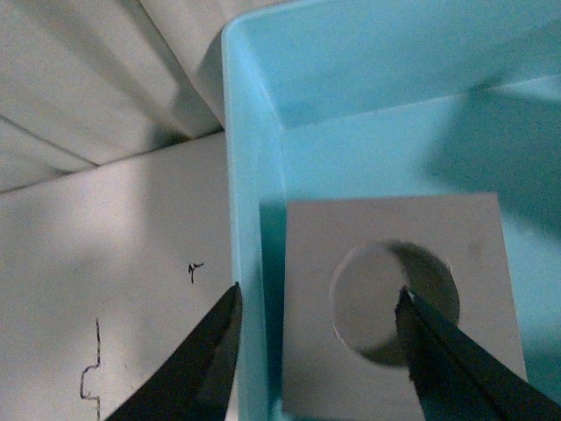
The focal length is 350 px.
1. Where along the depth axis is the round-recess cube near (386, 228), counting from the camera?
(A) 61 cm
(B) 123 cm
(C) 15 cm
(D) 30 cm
C
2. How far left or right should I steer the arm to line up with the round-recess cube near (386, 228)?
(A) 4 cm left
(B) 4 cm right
B
